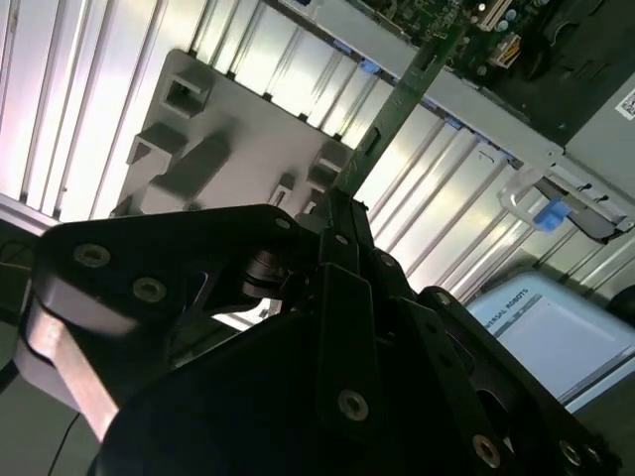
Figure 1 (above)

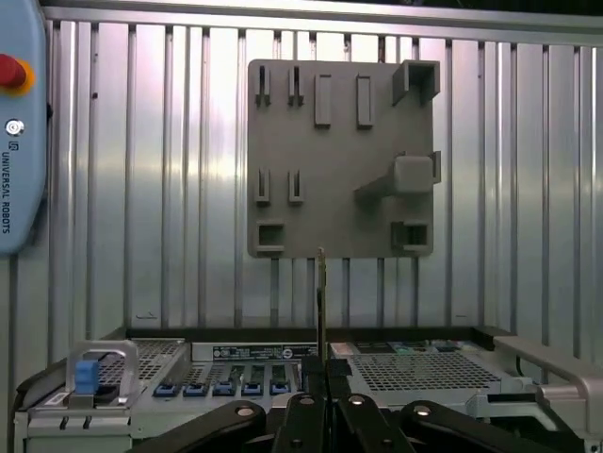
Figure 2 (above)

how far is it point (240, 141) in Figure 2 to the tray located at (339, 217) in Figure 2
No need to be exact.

That's roughly 14cm.

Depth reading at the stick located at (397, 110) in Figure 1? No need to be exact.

Around 17cm.

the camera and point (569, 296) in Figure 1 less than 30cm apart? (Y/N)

N

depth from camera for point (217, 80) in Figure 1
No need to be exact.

About 37cm.

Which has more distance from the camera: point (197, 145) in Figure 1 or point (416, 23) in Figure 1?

Probably point (197, 145) in Figure 1.

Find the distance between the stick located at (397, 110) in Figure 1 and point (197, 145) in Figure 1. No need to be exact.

Just about 26cm.

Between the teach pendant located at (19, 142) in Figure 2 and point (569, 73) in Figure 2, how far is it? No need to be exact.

I'd say 61cm.

